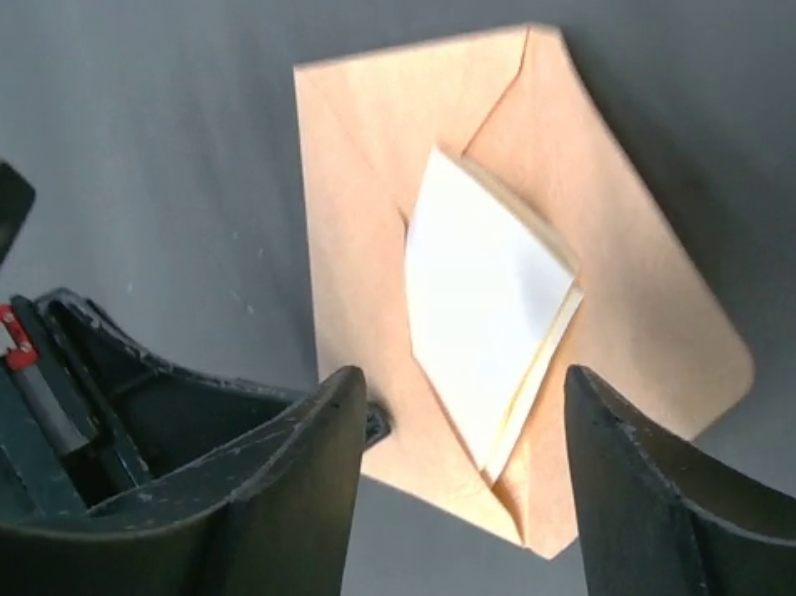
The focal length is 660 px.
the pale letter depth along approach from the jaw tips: 2.1 in.
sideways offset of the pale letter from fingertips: Right by 0.2 in.
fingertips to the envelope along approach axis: 1.7 in.
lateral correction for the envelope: Right by 1.8 in.
